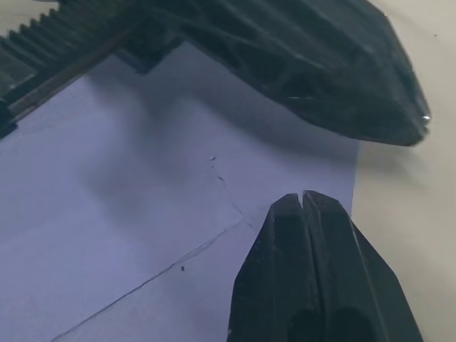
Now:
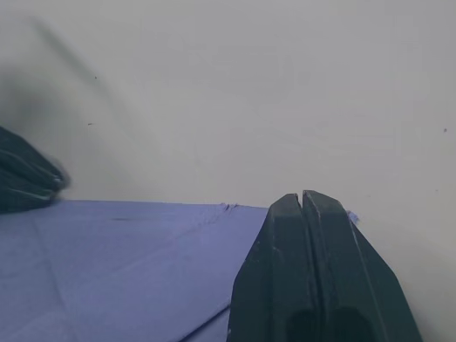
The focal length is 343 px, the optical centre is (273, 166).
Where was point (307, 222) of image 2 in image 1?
on the gripper
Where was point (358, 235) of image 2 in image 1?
on the gripper
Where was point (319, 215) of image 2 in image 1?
on the gripper
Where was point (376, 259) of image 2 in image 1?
on the gripper
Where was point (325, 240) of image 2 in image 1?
on the gripper
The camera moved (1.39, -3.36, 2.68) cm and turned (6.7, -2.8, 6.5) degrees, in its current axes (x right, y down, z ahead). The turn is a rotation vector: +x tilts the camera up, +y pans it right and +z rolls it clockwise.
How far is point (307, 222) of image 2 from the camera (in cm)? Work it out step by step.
In image 1: it moves with the camera, so can't triangulate
Depth by eye: about 7.5 cm
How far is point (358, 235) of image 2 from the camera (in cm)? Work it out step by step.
In image 1: it moves with the camera, so can't triangulate
Depth by eye: about 7.3 cm
